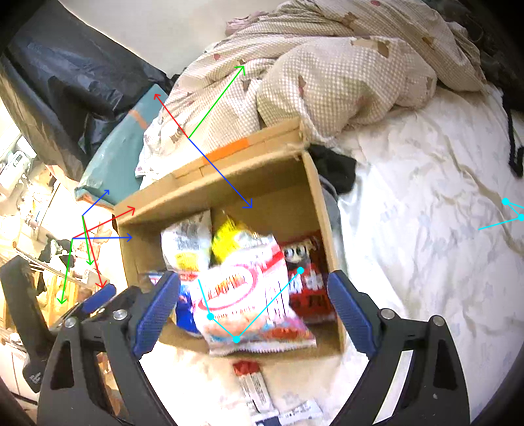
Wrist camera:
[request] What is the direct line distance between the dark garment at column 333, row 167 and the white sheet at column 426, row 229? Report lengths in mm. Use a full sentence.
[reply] The straight-line distance between the dark garment at column 333, row 167 and the white sheet at column 426, row 229 is 166 millimetres.
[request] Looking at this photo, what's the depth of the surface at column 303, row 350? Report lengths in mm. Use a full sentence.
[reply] The surface at column 303, row 350 sits 160 millimetres from the camera.
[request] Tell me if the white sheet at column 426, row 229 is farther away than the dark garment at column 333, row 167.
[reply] no
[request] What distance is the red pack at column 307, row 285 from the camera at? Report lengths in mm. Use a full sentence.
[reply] From where the picture was taken, the red pack at column 307, row 285 is about 188 millimetres away.
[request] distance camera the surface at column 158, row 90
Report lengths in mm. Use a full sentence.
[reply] The camera depth at the surface at column 158, row 90 is 928 millimetres.
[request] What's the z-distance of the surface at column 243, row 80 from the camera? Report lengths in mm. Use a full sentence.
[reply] Looking through the camera, the surface at column 243, row 80 is about 388 millimetres away.
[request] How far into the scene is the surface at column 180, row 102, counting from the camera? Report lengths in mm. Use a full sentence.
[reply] The camera's distance to the surface at column 180, row 102 comes out to 542 millimetres.
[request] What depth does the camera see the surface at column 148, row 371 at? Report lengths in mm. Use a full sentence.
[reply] Seen from the camera, the surface at column 148, row 371 lies at a depth of 289 millimetres.
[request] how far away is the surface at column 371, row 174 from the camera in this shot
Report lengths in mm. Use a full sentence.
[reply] In this image, the depth of the surface at column 371, row 174 is roughly 260 millimetres.
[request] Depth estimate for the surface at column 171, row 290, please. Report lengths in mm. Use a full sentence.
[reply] Seen from the camera, the surface at column 171, row 290 lies at a depth of 94 millimetres.
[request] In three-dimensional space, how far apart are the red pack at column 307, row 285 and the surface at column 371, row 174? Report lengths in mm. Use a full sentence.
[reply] The real-world distance between the red pack at column 307, row 285 and the surface at column 371, row 174 is approximately 193 millimetres.
